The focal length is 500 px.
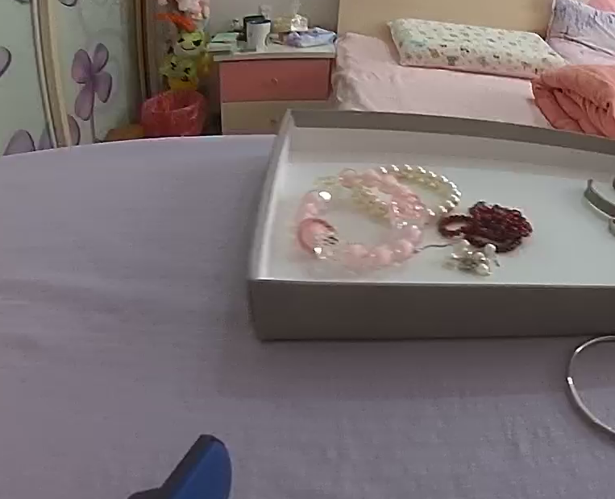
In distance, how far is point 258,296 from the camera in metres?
0.207

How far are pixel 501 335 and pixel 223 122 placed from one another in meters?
1.899

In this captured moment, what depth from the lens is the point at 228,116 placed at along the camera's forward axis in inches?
76.97

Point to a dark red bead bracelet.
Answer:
(494, 224)

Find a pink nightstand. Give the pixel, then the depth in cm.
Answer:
(276, 78), 186.2 cm

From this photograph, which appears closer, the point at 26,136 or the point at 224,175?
the point at 224,175

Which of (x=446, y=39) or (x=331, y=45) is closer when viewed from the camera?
(x=446, y=39)

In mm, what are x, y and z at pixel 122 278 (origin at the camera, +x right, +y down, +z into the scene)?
(-104, 13, 264)

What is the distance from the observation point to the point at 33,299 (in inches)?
9.95

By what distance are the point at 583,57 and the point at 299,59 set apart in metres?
1.174

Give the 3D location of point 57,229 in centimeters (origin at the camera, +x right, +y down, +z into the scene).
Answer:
(-17.3, -1.8, 30.9)

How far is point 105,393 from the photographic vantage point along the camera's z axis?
0.200 meters

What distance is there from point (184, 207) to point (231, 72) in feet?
5.532

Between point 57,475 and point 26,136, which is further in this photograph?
point 26,136

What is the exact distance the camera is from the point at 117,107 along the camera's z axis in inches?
74.29

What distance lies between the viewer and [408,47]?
65.89 inches

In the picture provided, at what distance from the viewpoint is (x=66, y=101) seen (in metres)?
1.444

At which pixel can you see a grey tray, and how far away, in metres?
(509, 314), 0.207 metres

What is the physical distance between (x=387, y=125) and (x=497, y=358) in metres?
0.221

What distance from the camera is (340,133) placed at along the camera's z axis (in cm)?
37.4
